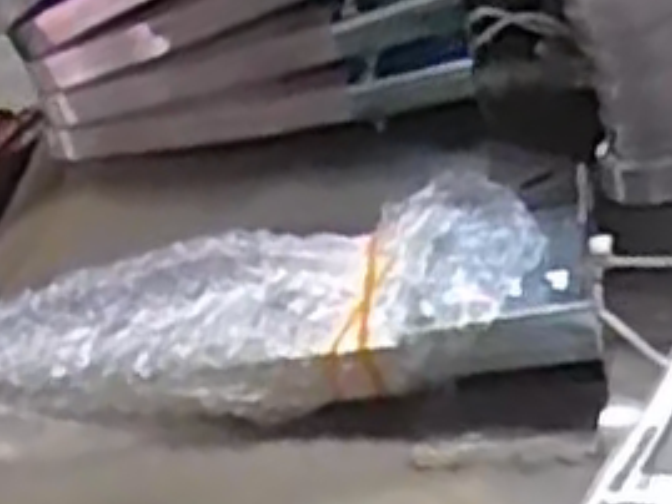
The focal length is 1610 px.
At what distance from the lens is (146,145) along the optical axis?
0.572m

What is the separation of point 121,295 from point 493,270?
0.341ft

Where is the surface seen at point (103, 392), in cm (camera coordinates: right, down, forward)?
(-5.7, 3.4, 39.2)

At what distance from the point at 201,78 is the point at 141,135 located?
32 mm

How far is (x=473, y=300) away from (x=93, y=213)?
0.756 feet

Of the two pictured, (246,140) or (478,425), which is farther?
(246,140)

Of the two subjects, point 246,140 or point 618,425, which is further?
point 246,140

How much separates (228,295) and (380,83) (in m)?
0.146

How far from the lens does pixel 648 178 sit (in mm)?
486

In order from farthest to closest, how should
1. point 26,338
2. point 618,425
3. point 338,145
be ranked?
point 338,145
point 26,338
point 618,425

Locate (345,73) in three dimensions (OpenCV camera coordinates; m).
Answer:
(0.003, -0.060, 0.544)

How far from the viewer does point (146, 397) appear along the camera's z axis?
0.391 meters

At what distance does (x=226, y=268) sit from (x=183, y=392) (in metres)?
0.050

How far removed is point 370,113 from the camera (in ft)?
1.805

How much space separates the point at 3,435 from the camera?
1.285 ft

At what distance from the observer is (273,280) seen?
420mm

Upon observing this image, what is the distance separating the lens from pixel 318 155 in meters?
0.552

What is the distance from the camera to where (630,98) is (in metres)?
0.473

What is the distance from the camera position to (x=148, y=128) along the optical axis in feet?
1.867

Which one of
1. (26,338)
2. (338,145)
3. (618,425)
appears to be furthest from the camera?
(338,145)

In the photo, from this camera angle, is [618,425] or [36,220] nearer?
[618,425]

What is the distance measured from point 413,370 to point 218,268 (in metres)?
0.076

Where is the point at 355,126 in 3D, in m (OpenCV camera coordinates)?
(0.007, -0.043, 0.553)
